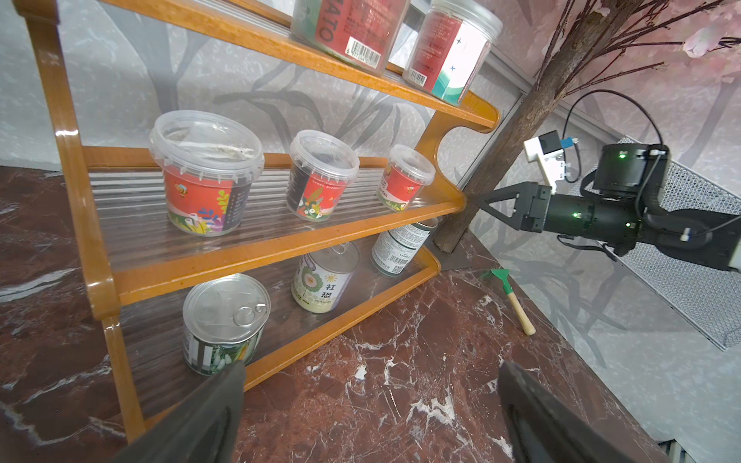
[request] How far would the fingers have to move in a straight line to touch the tall can @ 328,266? A rough figure will do. Don't use digits.
[reply] nine inches
